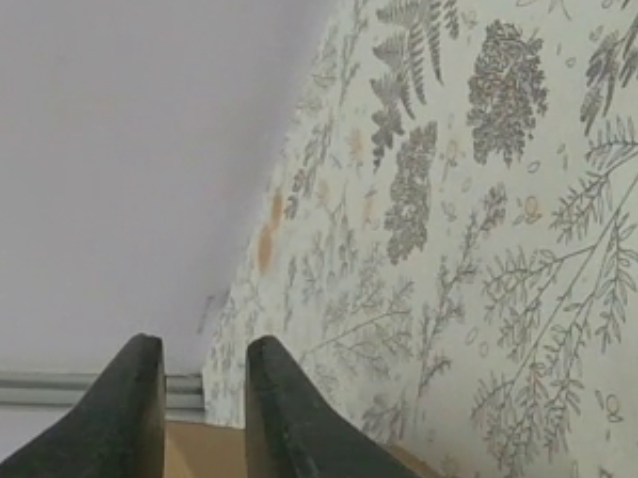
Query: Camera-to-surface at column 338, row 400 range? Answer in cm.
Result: 52.6 cm
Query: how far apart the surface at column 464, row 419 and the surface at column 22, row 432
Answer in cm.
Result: 63.7 cm
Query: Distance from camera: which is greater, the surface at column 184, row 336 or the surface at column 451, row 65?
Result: The surface at column 184, row 336
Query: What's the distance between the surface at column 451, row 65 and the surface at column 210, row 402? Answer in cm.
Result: 52.0 cm
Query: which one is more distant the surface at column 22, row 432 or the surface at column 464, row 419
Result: The surface at column 22, row 432
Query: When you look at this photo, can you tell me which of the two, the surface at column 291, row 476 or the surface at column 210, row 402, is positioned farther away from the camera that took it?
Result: The surface at column 210, row 402
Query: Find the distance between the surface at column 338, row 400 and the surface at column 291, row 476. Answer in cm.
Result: 44.3 cm
